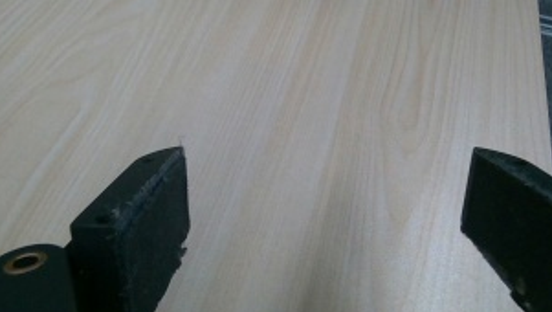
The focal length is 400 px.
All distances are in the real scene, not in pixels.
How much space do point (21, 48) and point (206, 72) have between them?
10.5 centimetres

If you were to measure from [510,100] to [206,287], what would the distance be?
178mm

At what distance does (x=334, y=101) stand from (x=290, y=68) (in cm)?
3.2

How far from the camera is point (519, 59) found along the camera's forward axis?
0.22m

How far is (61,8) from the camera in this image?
24.0cm

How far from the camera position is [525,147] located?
0.19 m

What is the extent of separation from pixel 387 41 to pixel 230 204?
13.3 centimetres

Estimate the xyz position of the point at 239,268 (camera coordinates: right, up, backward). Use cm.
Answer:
(-1.4, -4.5, -16.0)

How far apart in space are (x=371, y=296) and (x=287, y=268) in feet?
0.11

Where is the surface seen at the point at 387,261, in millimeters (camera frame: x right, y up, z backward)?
(46, -43, -161)

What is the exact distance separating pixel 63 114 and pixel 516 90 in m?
0.23

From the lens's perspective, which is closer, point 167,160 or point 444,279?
point 167,160

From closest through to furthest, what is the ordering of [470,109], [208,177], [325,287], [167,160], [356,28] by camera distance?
[167,160] < [325,287] < [208,177] < [470,109] < [356,28]

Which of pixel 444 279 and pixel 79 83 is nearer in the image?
pixel 444 279

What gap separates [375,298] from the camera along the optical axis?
0.504 ft

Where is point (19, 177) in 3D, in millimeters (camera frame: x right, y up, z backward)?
(-114, -9, -181)

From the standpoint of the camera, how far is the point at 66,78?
0.693ft

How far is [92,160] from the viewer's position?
0.19 m

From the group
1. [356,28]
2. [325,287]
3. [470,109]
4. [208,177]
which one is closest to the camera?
[325,287]

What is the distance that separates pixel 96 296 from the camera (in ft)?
0.23

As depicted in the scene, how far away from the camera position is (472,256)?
0.532 feet

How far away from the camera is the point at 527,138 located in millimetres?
193

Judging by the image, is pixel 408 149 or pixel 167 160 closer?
pixel 167 160
